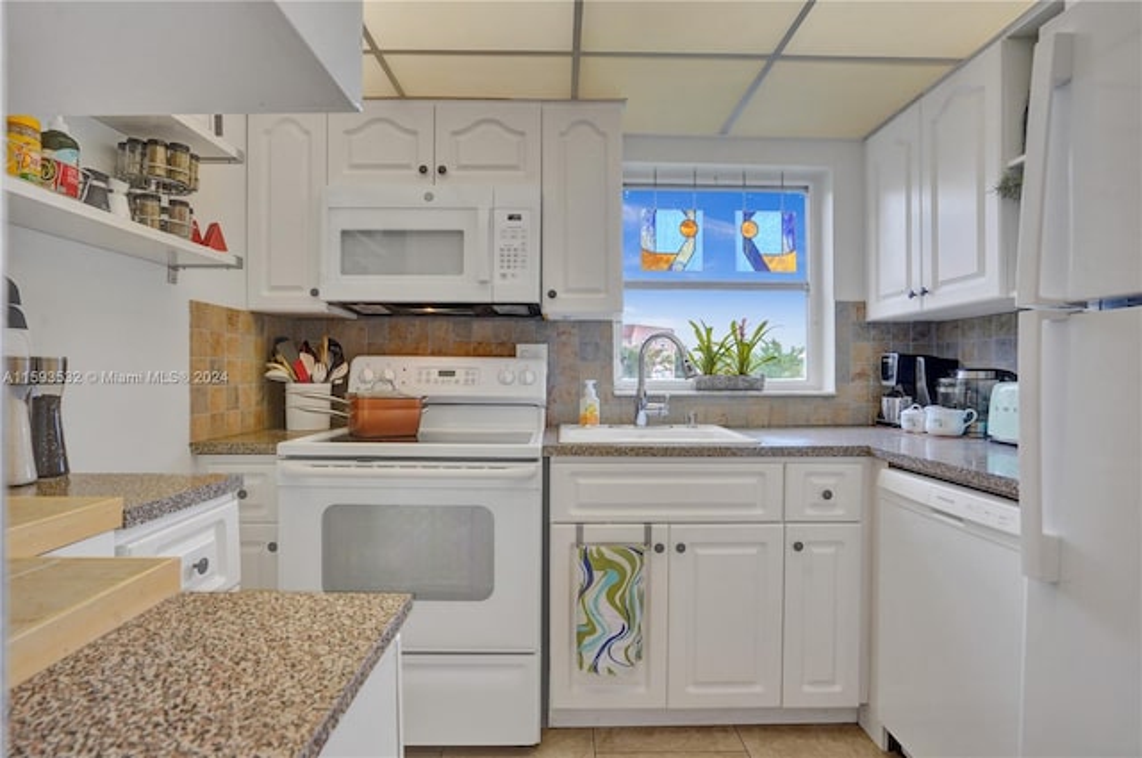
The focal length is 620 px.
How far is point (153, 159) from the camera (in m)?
1.50
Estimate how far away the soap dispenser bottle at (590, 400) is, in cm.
235.9
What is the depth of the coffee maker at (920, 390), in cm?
235.2
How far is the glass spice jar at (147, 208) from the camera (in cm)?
149.6
